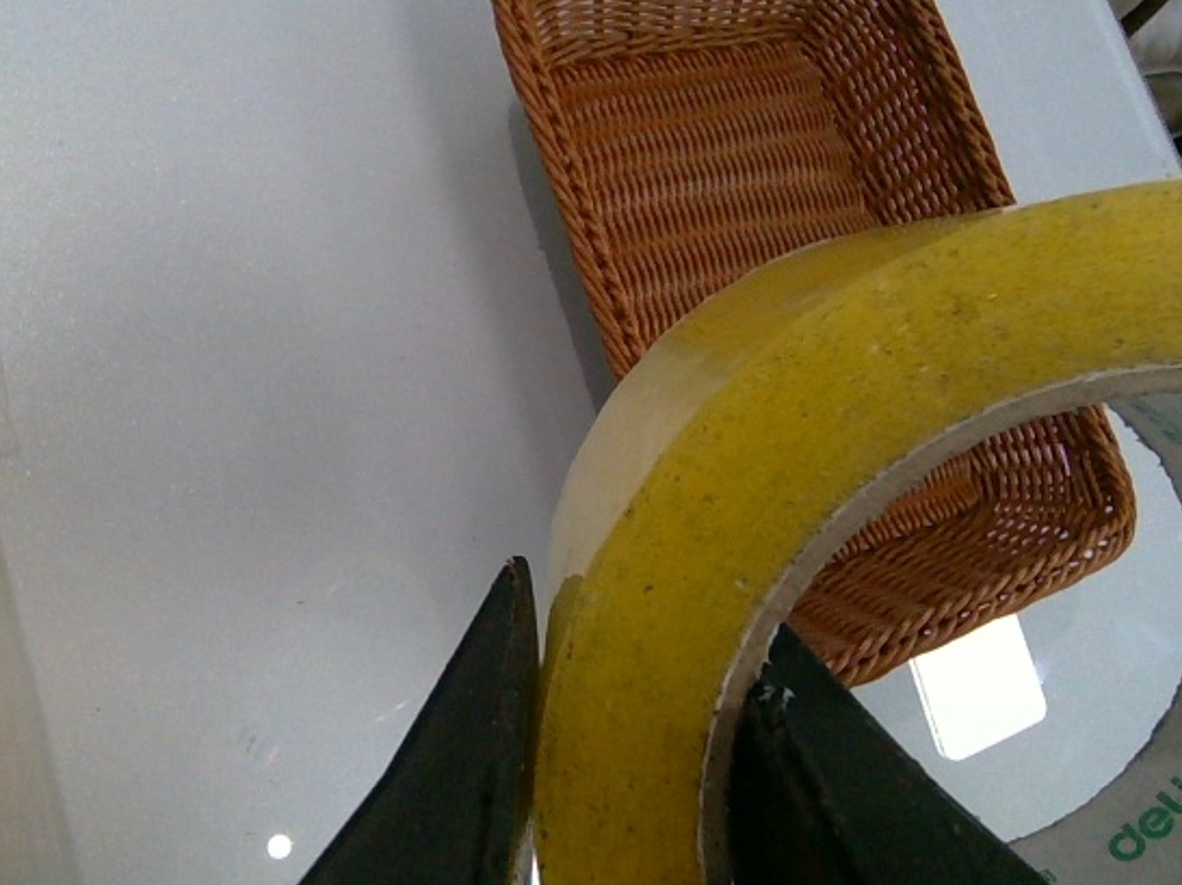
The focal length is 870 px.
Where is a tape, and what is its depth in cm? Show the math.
Location: (708, 483)
Edges: (534, 779), (1113, 189)
Apparent size = √((1113 − 534)² + (779 − 189)²) = 827 px
True size ≈ 7.0 cm
Depth = focal length × true size / apparent size = 870 × 7.0 / 827 = 7.4 cm
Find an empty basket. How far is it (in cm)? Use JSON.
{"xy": [708, 115], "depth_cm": 44.3}
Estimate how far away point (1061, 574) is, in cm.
37.5
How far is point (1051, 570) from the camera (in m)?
0.375
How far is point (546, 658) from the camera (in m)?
0.079
